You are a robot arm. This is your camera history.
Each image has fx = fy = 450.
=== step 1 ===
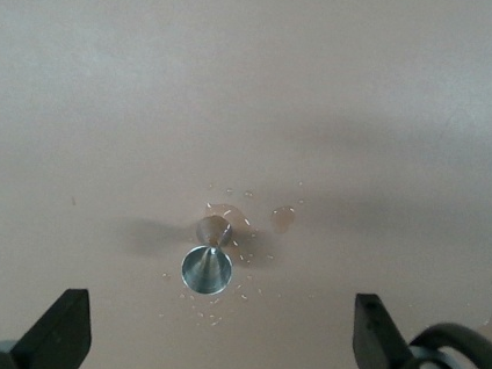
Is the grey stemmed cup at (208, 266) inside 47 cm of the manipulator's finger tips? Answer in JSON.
{"estimate": true}
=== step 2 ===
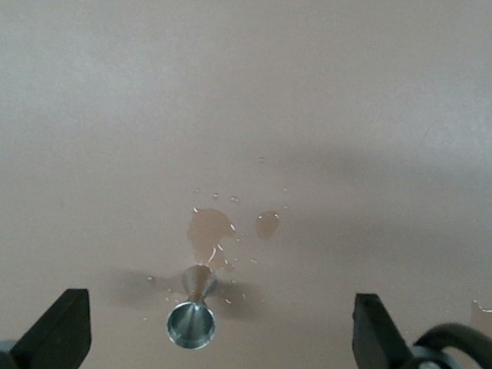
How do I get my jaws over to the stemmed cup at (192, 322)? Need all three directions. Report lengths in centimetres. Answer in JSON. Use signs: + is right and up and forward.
{"right_cm": -4.8, "up_cm": -13.6, "forward_cm": 26.8}
